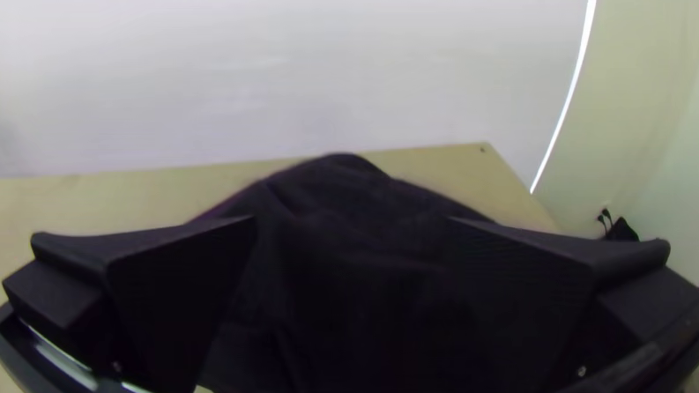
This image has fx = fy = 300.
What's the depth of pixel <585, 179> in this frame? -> approximately 29 inches
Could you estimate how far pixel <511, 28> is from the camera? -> approximately 15 inches
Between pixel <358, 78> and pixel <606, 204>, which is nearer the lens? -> pixel <358, 78>
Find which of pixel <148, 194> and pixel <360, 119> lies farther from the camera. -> pixel <360, 119>
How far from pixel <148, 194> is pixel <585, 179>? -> approximately 41 inches
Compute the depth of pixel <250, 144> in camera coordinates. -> approximately 18 inches
